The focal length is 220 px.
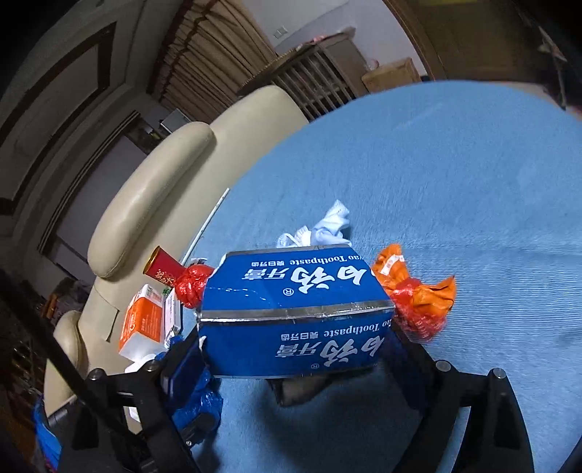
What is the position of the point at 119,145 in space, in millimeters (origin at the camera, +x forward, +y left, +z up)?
(2809, 3257, 2058)

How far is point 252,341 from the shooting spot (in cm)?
8.9

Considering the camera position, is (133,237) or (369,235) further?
(133,237)

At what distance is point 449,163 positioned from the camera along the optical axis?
0.554 ft

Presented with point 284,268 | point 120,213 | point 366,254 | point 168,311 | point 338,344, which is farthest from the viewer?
point 120,213

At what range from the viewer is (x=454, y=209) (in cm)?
14.5

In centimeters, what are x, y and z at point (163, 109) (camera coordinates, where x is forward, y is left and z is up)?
(312.8, 258.7, 289.9)

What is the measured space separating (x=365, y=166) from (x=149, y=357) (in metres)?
0.415

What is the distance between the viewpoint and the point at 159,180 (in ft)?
1.487

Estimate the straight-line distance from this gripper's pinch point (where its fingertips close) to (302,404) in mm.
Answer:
72

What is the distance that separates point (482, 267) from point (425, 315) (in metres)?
0.059

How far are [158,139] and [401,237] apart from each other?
470.9 cm

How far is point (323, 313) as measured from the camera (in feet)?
0.290

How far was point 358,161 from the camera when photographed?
0.267m

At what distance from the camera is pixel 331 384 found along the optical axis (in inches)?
5.32

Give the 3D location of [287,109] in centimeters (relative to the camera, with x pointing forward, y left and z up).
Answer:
(67.9, 2.6, 52.9)

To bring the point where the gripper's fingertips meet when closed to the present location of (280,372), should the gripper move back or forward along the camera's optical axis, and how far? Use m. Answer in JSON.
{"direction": "back", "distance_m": 0.032}

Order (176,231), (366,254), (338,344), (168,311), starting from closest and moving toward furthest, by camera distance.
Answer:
1. (338,344)
2. (366,254)
3. (168,311)
4. (176,231)

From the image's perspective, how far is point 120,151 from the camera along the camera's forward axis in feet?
9.374

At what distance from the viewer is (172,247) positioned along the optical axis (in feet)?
1.727

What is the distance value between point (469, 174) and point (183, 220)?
23.55 inches

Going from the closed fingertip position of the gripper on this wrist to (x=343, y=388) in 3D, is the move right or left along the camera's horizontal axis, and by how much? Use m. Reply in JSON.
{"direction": "right", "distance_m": 0.031}

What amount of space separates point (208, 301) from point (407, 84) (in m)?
2.061

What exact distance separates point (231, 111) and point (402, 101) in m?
0.541

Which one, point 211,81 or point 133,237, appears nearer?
point 133,237

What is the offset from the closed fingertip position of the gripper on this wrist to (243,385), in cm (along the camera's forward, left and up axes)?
(5.0, 4.9, -8.4)

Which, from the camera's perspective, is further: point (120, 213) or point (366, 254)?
point (120, 213)
